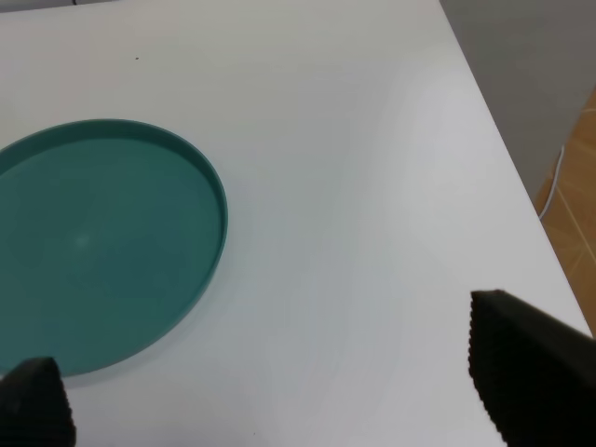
From this vantage point, how far off is the teal plate near (x=56, y=307), in centimetres? Digits only.
36.2
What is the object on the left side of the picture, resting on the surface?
It is a round, flat teal object that resembles a plate.
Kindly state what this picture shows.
The picture shows a white tabletop with a teal, plate-like disc on it, viewed from between dark gripper fingers.
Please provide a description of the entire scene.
A round, flat teal object resembling a plate lies on a white surface and is cut off by the left edge of the picture. Dark gripper parts intrude at the lower left and lower right corners. Beyond the right edge of the surface, a grey area, a brown area and a thin pale cable are visible.
Relative to the camera, is the point at (x=448, y=197) nearer than the point at (x=270, y=304)?
No.
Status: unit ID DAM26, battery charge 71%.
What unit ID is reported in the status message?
The unit ID is DAM26.
